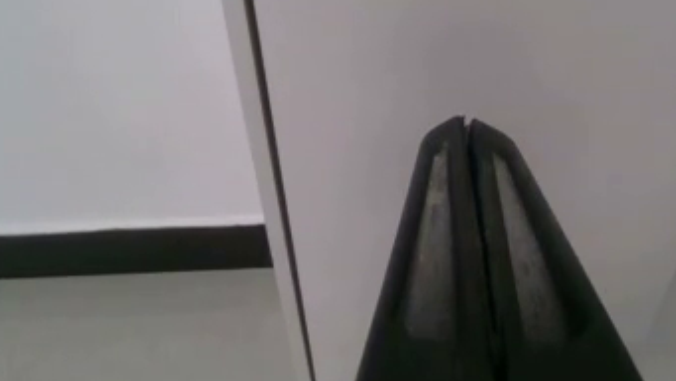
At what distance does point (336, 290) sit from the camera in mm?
363

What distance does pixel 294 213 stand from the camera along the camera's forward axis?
31.9cm

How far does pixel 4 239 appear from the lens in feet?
2.36

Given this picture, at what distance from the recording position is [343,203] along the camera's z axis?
0.32m

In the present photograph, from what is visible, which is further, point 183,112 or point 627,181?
point 183,112

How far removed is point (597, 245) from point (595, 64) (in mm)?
123

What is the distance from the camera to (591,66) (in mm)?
266

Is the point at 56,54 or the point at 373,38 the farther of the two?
the point at 56,54

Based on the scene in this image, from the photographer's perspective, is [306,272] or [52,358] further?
[52,358]

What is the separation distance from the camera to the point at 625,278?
14.54 inches

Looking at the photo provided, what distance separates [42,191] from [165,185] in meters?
0.12

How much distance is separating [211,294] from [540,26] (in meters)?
0.55

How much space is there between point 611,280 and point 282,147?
213 millimetres

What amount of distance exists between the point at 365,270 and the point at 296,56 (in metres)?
0.14

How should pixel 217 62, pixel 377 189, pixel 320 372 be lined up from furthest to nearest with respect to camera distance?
pixel 217 62, pixel 320 372, pixel 377 189

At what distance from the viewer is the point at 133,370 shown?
0.67 m

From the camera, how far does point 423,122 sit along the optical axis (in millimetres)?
283

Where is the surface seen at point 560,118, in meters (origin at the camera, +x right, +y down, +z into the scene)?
(0.100, -0.033, 0.285)

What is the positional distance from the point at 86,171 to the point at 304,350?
365mm

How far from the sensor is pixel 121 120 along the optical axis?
61.8 centimetres

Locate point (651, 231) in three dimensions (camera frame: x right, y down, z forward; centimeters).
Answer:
(17.2, 2.3, 34.3)

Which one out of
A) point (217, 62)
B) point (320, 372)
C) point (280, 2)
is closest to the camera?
point (280, 2)

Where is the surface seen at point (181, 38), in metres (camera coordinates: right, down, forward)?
(-0.129, -0.126, 0.556)
